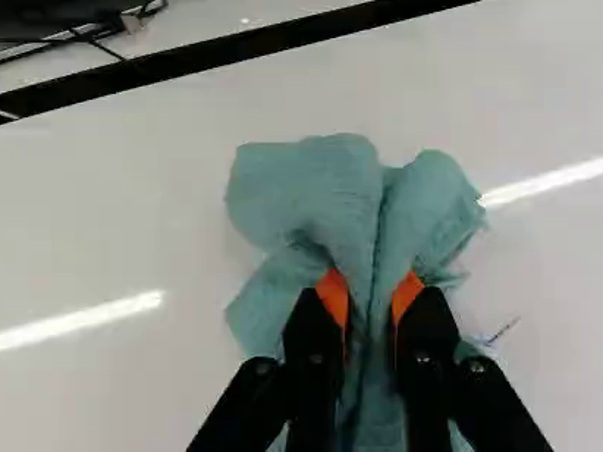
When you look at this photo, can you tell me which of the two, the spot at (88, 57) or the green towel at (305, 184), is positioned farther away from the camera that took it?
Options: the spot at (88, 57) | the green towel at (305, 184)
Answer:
the spot at (88, 57)
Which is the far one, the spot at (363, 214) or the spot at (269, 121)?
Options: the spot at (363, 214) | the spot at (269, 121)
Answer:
the spot at (269, 121)
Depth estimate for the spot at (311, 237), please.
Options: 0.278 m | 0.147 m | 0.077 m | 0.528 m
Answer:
0.147 m
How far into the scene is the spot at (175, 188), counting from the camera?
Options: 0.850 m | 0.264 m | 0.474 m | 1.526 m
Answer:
0.264 m
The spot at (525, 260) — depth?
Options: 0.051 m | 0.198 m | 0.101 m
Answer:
0.198 m
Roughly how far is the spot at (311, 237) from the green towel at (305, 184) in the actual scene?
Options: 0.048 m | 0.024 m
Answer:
0.024 m
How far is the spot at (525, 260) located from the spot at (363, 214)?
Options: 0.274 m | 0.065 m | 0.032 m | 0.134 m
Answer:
0.134 m
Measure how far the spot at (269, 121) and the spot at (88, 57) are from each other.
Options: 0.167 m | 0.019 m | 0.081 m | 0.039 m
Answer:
0.167 m
